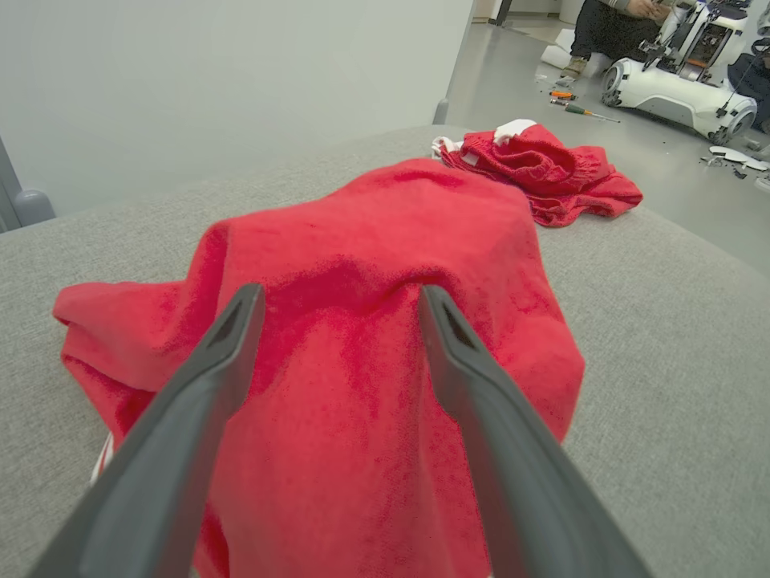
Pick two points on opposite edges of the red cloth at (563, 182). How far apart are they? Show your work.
True size ≈ 18.0 cm
Opposite edges: (462, 146), (630, 207)
Apparent size = √((630 - 462)² + (207 - 146)²) = 179 px
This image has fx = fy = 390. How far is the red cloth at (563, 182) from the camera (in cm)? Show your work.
Distance = focal length · true size / apparent size = 390 · 18.0 / 179 = 39.2 cm
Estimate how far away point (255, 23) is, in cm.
58.3
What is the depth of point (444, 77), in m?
0.946
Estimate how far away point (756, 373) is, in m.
0.270
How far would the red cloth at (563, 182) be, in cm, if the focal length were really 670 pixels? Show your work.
Distance = focal length · true size / apparent size = 670 · 18.0 / 179 = 67.4 cm
